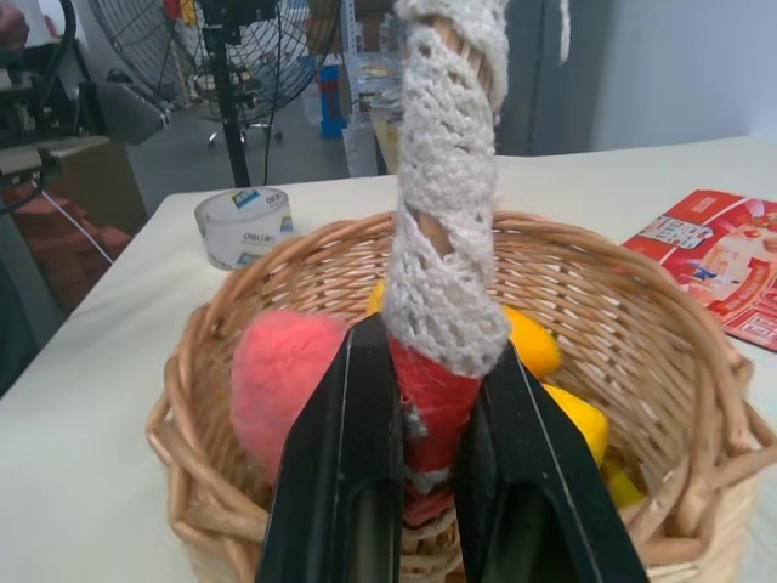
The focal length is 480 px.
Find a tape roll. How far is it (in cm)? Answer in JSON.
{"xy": [243, 225], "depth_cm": 41.6}
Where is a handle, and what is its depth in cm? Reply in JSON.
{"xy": [432, 402], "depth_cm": 6.5}
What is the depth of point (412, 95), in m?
0.064
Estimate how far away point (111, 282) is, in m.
0.460
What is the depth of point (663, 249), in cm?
42.5
